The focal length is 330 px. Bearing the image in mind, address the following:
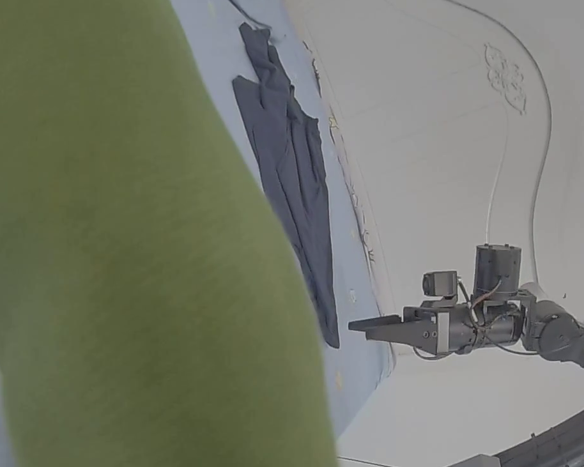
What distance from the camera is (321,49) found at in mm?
1144

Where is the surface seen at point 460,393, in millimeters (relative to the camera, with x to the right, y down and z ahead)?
(500, 432, 870)

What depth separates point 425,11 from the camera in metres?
0.978

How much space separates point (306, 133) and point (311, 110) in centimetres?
18.4

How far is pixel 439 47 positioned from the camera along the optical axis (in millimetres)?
960

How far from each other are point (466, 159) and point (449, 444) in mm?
807

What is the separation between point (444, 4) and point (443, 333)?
108.0 centimetres

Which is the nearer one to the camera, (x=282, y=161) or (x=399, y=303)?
(x=282, y=161)

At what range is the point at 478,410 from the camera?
846 mm

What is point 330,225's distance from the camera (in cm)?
78.5

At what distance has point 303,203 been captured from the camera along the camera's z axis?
64.9cm

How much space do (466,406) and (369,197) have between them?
2.208ft

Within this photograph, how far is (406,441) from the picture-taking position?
92.6 centimetres

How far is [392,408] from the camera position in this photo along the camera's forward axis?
957 mm

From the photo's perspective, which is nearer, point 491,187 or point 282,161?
point 282,161

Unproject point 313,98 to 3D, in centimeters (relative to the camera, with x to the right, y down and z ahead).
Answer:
(7.8, -40.8, 99.0)

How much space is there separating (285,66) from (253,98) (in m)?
0.330

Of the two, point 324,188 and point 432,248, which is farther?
point 432,248

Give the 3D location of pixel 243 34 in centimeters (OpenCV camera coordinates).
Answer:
(-8.5, -44.6, 67.9)

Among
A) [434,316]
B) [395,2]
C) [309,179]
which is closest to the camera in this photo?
[434,316]

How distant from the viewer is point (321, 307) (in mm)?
586

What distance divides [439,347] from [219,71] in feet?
1.698

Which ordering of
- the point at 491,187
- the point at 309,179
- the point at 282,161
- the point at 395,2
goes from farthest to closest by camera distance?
the point at 395,2
the point at 491,187
the point at 309,179
the point at 282,161
